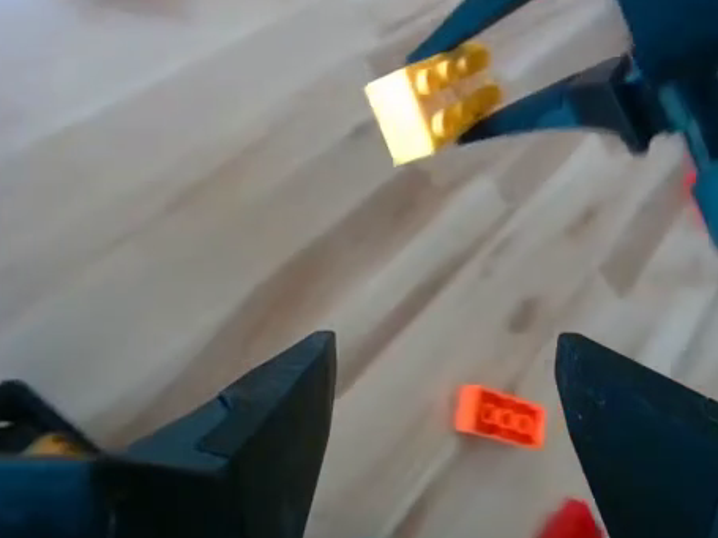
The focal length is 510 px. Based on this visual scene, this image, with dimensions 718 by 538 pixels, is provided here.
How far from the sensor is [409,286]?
36.7cm

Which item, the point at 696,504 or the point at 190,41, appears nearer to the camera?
the point at 696,504

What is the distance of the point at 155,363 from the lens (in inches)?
11.70

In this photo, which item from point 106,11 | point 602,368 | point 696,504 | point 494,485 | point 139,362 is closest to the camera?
point 696,504

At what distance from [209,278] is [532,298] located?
0.822 ft

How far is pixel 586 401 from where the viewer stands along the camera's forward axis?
0.089 metres

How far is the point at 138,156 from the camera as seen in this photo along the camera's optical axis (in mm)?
313

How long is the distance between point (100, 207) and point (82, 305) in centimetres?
5.5

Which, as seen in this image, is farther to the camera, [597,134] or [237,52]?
[597,134]

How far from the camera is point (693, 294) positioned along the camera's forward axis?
493mm

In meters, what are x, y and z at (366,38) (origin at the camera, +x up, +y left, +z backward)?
(0.176, -0.007, -0.391)

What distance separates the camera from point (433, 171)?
1.291 feet

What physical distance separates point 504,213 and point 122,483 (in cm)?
40.4

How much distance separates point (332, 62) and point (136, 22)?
127mm

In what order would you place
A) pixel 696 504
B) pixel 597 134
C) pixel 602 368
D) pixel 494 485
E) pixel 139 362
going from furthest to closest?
pixel 597 134 → pixel 494 485 → pixel 139 362 → pixel 602 368 → pixel 696 504

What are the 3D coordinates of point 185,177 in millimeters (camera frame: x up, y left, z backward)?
(56, 104, -321)

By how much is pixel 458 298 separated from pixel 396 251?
60 millimetres

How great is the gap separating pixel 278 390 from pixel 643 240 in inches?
19.47

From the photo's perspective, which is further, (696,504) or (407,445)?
(407,445)

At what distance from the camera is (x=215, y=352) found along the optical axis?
31.0 cm

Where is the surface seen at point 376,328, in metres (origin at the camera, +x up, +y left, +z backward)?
(-0.041, -0.013, -0.351)

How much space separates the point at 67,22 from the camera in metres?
0.311

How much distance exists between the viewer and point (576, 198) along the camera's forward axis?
17.72 inches
